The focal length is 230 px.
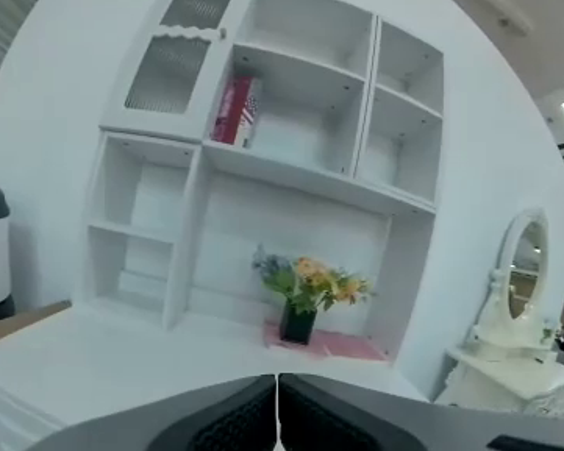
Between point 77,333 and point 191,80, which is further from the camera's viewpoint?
point 191,80

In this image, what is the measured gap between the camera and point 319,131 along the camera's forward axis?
87.1 centimetres

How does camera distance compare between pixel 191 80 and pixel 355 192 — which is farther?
pixel 355 192

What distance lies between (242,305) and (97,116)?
3.004 ft

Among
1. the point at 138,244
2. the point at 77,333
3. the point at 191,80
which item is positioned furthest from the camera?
the point at 138,244

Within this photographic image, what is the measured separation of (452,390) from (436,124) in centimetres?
116.6

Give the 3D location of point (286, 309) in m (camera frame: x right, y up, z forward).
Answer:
(0.016, -0.253, 0.678)

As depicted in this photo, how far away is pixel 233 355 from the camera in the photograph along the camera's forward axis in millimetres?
529

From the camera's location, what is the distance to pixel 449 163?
960 millimetres

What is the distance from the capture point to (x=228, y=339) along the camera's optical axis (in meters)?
0.610

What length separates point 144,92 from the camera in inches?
21.85

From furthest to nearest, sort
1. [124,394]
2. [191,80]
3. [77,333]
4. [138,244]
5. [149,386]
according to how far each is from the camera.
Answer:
[138,244]
[191,80]
[77,333]
[149,386]
[124,394]

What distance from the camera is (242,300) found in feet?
2.583

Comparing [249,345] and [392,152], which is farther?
[392,152]

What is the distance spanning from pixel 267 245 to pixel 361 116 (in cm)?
50.3

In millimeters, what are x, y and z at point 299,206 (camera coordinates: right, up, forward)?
(61, 67, 841)

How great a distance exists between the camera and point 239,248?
0.803 m

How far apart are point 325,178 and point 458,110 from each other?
36.84 inches

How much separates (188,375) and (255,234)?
50.8cm

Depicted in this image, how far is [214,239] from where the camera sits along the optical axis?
2.599 feet

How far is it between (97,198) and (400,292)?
96.6cm

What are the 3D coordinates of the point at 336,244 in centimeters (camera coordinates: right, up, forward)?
(20.1, -6.6, 85.7)

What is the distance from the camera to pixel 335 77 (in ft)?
2.203
